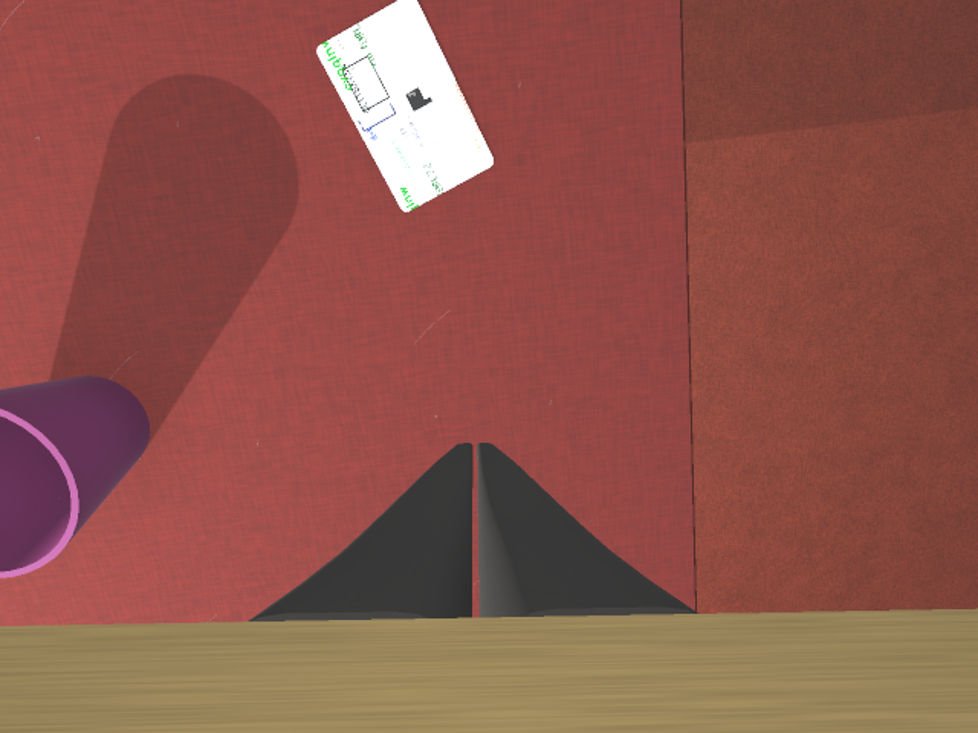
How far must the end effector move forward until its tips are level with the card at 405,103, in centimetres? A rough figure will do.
Close to 17 cm.
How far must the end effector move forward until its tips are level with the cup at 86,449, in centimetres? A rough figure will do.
Close to 10 cm.
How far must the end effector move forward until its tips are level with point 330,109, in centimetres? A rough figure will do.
Close to 17 cm.
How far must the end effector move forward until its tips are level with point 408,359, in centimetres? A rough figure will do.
Close to 17 cm.
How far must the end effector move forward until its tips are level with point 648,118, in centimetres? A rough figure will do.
Close to 18 cm.
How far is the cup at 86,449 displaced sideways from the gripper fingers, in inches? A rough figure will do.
From here, 7 in left.
